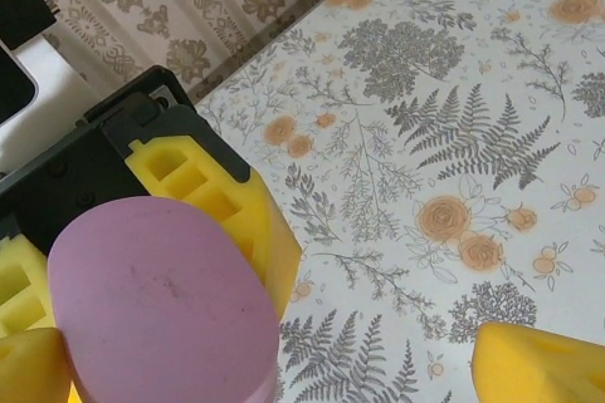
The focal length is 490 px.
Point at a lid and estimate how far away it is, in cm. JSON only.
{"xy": [164, 328], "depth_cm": 9.3}
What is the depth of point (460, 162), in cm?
41.4
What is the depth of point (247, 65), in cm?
65.4
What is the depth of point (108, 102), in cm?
17.0
